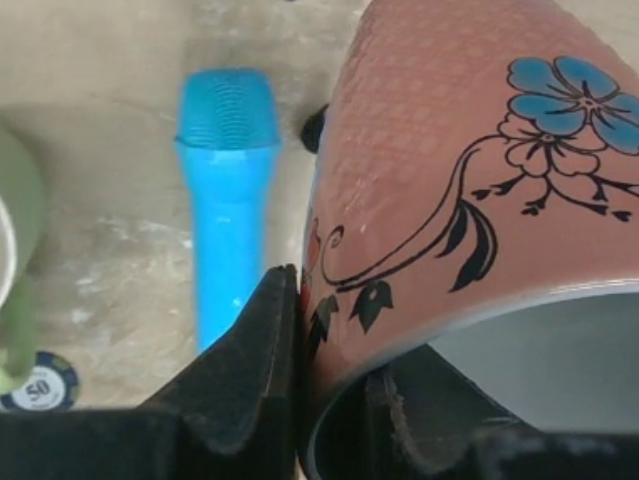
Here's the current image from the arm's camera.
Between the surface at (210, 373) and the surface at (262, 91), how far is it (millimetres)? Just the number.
246
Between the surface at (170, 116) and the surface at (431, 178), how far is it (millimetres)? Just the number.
265
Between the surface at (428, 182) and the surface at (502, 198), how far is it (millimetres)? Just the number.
13
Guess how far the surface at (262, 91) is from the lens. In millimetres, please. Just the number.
324
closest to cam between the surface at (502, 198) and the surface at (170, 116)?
surface at (502, 198)
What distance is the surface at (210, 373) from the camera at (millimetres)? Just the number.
93
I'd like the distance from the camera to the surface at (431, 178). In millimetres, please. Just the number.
109
